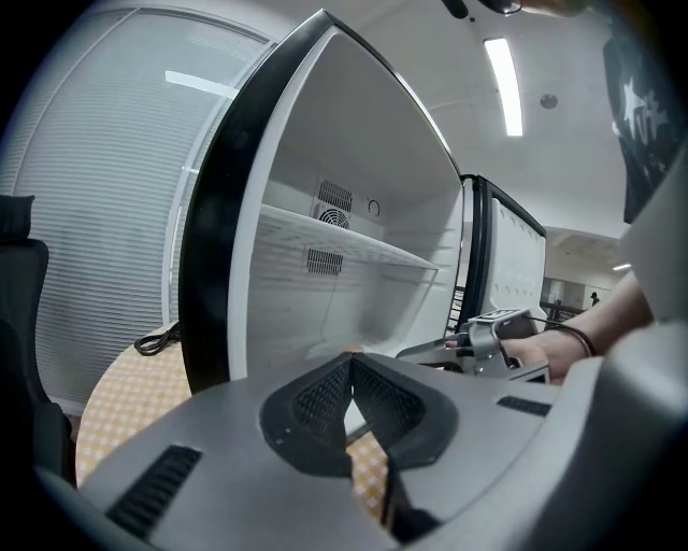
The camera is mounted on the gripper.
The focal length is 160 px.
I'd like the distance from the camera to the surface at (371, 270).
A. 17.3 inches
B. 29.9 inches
A. 17.3 inches
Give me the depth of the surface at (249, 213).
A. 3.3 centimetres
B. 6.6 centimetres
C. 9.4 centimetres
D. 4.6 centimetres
B. 6.6 centimetres
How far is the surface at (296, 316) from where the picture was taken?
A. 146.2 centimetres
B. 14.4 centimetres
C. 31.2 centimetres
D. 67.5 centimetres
C. 31.2 centimetres
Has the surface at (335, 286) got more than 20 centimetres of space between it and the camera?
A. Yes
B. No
A. Yes
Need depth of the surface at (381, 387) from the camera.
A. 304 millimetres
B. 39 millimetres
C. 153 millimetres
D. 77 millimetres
D. 77 millimetres
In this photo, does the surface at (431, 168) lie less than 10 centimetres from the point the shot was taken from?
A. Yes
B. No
B. No
